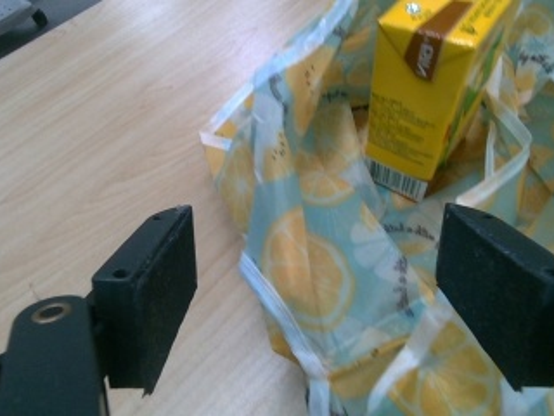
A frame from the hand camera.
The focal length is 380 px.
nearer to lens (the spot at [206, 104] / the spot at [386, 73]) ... The spot at [386, 73].
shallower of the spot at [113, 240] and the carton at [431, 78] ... The carton at [431, 78].
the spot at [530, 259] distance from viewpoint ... 71 millimetres.
